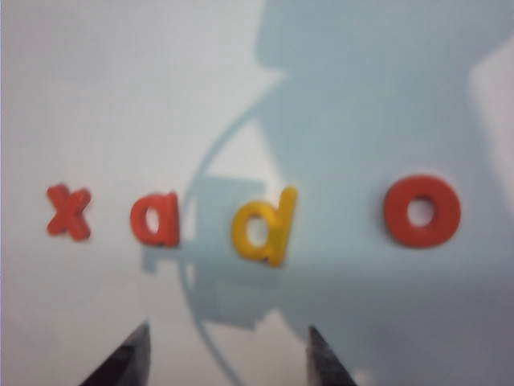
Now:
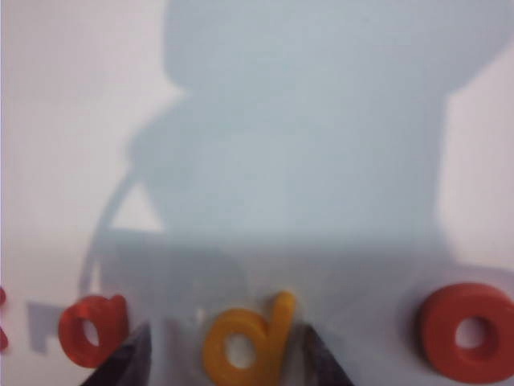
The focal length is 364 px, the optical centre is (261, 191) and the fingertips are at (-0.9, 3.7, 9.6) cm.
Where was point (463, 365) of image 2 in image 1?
[413, 231]
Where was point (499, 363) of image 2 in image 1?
[440, 230]
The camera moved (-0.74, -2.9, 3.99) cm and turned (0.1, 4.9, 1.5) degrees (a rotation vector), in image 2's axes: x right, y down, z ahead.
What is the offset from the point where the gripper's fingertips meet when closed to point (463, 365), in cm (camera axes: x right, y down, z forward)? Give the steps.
Match in image 1: (413, 231)
Lens distortion: small
Without the rotation = (413, 231) rotated by (-0.1, -4.9, -1.5) degrees = (379, 227)
Parallax in y = 227 − 365 = -138 px
Pixels from centre = 227 − 191 = 36 px
Depth = (focal length × move down − pixels from centre × move ahead) / parallax = (364 × (-2.9) − 36 × 3.99) / (-138) = (-1055.6 − 143.64) / (-138) = -1199.24 / (-138) = 8.7 cm
Right of the camera = (x − centre x) × depth / focal length = (463 − 261) × 8.7 / 364 = 4.8 cm
Down from the camera = (y − centre y) × depth / focal length = (365 − 191) × 8.7 / 364 = 4.2 cm
Offset = (right, down, depth) − fingertips = (4.8, 4.2, 8.7) − (-0.9, 3.7, 9.6) = (5.7, 0.5, -0.9) cm
Between the fingers? no
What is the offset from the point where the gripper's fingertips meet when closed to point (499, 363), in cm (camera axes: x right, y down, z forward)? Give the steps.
Match in image 1: (440, 230)
Lens distortion: small
Without the rotation = (440, 230) rotated by (-0.1, -4.9, -1.5) degrees = (404, 225)
Parallax in y = 225 − 363 = -138 px
Pixels from centre = 225 − 191 = 34 px
Depth = (focal length × move down − pixels from centre × move ahead) / parallax = (364 × (-2.9) − 34 × 3.99) / (-138) = (-1055.6 − 135.66) / (-138) = -1191.26 / (-138) = 8.6 cm
Right of the camera = (x − centre x) × depth / focal length = (499 − 261) × 8.6 / 364 = 5.6 cm
Down from the camera = (y − centre y) × depth / focal length = (363 − 191) × 8.6 / 364 = 4.1 cm
Offset = (right, down, depth) − fingertips = (5.6, 4.1, 8.6) − (-0.9, 3.7, 9.6) = (6.5, 0.4, -1.0) cm
Between the fingers? no
